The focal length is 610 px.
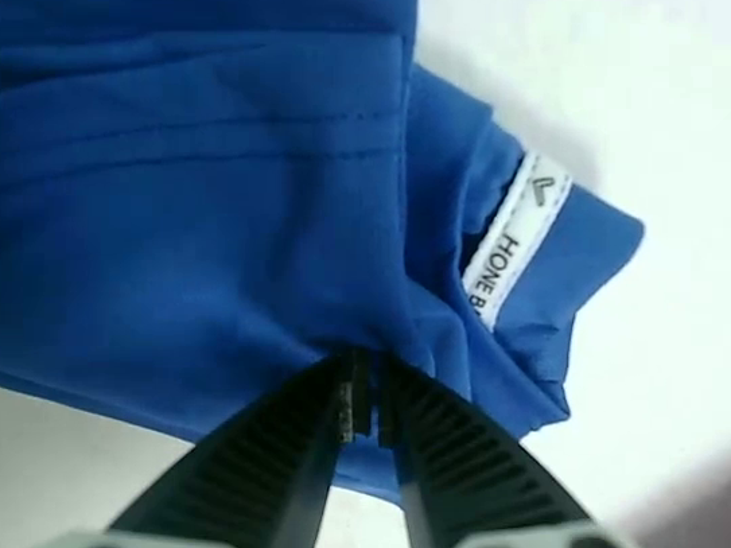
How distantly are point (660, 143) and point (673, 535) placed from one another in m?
0.114

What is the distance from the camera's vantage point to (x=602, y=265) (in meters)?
0.127

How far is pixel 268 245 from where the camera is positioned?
5.20 inches

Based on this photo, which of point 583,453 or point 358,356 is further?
point 583,453

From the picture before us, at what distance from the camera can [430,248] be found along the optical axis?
128 mm

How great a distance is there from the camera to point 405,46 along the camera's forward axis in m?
0.115

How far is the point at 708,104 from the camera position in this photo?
0.124 metres

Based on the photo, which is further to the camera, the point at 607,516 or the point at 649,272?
the point at 607,516

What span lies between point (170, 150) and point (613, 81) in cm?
9.1

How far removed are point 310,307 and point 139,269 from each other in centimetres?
3.7

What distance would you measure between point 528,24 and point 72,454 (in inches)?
6.30

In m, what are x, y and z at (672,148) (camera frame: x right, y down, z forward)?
(0.065, -0.027, 0.129)

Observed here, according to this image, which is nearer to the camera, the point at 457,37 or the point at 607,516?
the point at 457,37

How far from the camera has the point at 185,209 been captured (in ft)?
0.427

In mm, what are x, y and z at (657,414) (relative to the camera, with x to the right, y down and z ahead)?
(75, 36, 156)

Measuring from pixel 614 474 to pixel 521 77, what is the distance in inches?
4.28

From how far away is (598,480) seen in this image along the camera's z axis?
166 mm

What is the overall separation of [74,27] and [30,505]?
138 mm

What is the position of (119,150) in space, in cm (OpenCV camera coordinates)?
(-5.0, -2.5, 12.6)

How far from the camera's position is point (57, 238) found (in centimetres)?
13.1

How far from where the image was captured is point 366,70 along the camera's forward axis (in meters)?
0.115
